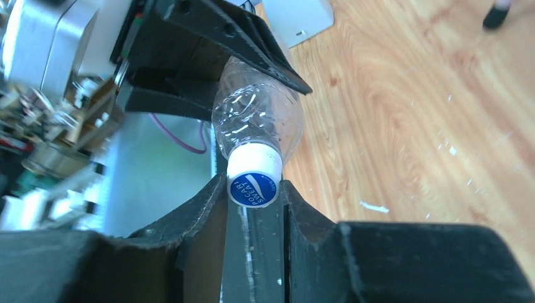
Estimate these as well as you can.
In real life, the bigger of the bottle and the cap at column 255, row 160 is the bottle.
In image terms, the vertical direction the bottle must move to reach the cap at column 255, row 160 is down.
